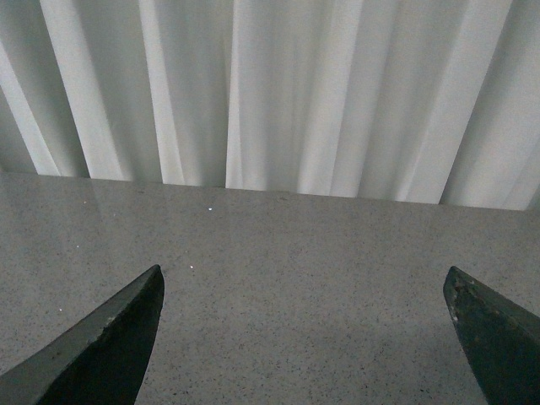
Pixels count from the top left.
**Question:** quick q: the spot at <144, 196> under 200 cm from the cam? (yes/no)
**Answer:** Yes

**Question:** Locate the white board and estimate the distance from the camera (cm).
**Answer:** Not in this picture

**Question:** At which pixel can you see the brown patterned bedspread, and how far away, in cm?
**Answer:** Can't see any brown patterned bedspread

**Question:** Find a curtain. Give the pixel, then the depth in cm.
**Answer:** <278, 94>, 59.2 cm

